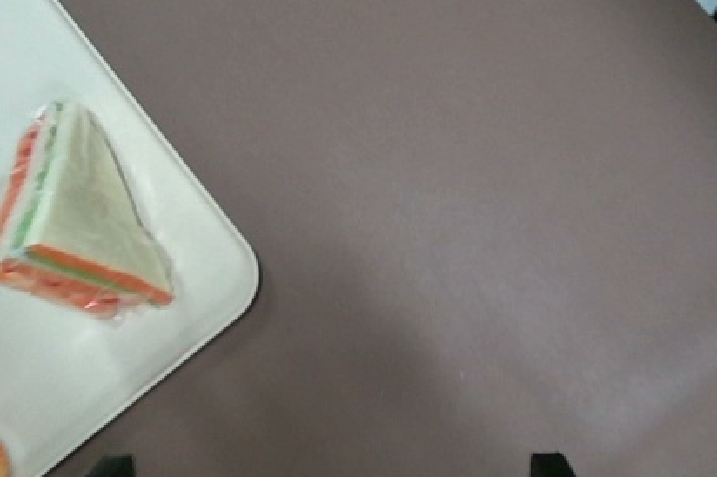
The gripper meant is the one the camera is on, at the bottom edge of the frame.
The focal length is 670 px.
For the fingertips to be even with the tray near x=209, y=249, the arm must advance 11.3 inches.
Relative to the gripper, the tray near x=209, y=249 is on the left.
